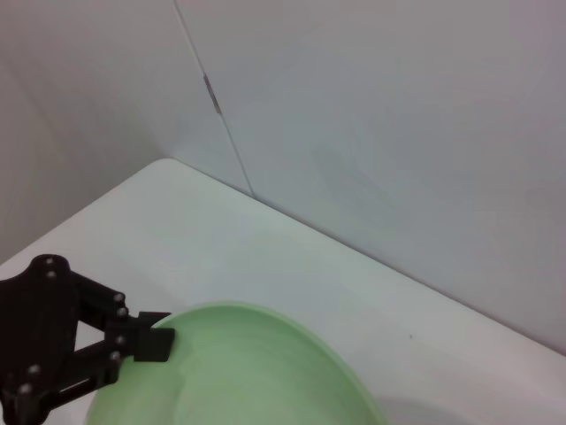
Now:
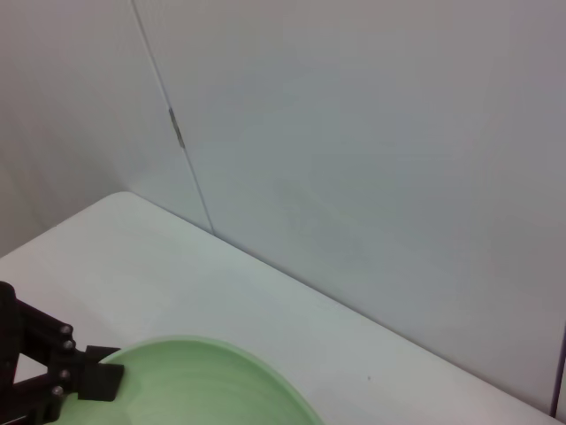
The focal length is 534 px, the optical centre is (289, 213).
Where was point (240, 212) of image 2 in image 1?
[279, 175]
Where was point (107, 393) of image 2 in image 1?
[160, 355]
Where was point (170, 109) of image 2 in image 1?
[204, 76]
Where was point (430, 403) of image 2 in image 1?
[472, 359]
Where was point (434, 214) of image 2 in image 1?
[473, 174]
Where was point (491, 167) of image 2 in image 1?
[531, 125]
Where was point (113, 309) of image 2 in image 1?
[162, 273]
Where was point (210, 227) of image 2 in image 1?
[249, 191]
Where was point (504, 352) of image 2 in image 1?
[547, 309]
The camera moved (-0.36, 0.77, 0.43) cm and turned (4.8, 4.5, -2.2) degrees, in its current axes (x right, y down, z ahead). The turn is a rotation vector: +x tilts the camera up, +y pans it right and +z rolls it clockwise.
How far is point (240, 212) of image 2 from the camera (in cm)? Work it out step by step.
In image 1: (279, 175)
Lens distortion: small
Without the rotation = (279, 175) rotated by (-4.8, -4.5, 2.2) degrees = (238, 219)
Shift in y = 219 - 212 = 7 px, too small to triangulate
Depth by eye: about 55.4 cm
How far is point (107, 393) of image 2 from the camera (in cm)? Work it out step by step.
In image 1: (160, 355)
Lens distortion: small
Without the rotation = (160, 355) rotated by (-4.8, -4.5, 2.2) degrees = (104, 402)
Shift in y = 402 - 393 = 9 px, too small to triangulate
Depth by eye: about 27.0 cm
